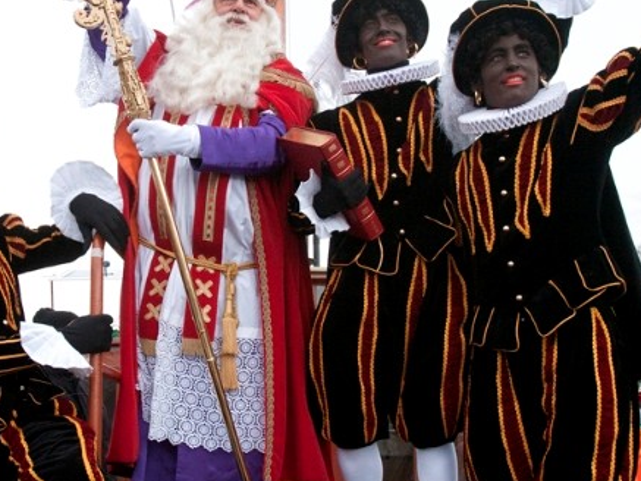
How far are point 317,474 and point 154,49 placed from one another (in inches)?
66.0

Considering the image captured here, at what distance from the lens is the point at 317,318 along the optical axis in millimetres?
3857

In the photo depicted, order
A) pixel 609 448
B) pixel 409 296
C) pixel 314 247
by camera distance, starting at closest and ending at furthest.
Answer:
pixel 609 448 → pixel 409 296 → pixel 314 247

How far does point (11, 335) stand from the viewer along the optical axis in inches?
145

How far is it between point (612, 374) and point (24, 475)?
64.0 inches

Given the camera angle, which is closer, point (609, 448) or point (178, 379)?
point (609, 448)

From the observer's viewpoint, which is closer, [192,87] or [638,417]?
[638,417]

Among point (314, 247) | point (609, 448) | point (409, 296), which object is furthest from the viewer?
point (314, 247)

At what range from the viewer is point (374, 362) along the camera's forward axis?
374 centimetres

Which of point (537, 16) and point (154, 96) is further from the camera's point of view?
point (154, 96)

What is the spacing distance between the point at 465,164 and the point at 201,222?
3.47ft

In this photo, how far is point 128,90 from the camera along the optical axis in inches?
158

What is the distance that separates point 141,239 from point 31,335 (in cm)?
91

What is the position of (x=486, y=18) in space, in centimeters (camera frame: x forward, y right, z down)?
(348, 47, -63)

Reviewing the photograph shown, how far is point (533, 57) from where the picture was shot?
137 inches

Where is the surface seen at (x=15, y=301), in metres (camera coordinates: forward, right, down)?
(3.85, -0.97, 0.19)

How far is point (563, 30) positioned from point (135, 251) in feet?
5.44

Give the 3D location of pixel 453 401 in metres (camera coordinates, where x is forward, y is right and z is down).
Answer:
(3.69, 0.40, 0.48)

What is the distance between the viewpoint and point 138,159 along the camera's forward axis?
4.30 metres

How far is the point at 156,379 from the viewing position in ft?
13.4

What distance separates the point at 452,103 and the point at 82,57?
1.49 metres

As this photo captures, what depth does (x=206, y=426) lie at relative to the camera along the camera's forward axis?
4035mm

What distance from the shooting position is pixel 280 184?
168 inches
